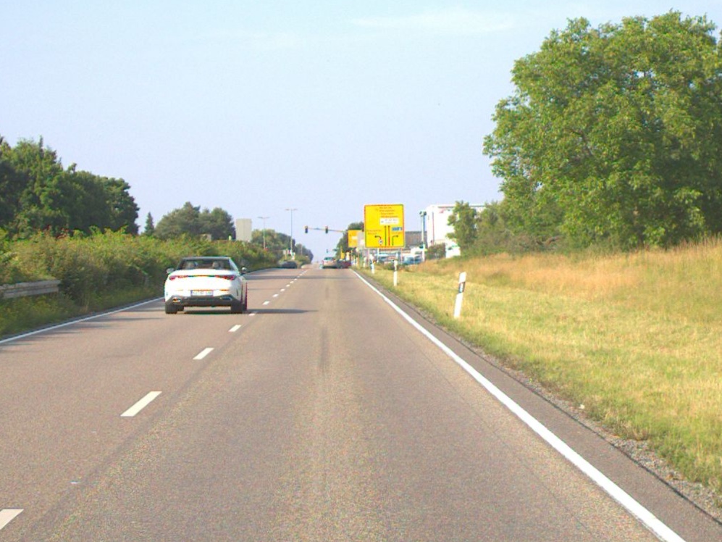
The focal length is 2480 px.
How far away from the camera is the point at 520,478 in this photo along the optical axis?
1649cm

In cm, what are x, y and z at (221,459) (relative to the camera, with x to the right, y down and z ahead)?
(-101, 135, 1790)

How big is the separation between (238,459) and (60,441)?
2.06 m

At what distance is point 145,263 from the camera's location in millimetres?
77673

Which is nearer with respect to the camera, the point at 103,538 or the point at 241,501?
the point at 103,538

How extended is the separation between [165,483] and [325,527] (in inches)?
105

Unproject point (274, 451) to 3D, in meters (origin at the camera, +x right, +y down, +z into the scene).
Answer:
(-0.65, 1.35, 18.66)

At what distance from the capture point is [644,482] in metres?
16.4

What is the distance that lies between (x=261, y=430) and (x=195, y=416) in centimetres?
184

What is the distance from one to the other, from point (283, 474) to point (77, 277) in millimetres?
44029

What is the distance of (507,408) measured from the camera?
2390 centimetres

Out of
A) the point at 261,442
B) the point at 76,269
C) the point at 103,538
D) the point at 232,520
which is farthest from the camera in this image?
the point at 76,269

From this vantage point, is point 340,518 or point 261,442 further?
point 261,442

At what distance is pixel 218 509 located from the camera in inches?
572

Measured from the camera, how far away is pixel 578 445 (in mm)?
19247

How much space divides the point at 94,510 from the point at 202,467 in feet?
9.49

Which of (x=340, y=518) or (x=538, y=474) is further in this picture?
(x=538, y=474)

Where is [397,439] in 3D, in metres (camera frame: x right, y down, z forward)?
(0.29, 1.34, 19.85)

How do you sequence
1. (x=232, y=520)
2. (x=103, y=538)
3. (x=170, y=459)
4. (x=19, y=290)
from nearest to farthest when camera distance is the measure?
(x=103, y=538), (x=232, y=520), (x=170, y=459), (x=19, y=290)

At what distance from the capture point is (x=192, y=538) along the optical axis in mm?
13056

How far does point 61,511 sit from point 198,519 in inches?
32.8

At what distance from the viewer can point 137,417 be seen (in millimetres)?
22043

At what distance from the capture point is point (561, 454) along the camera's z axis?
18.5m
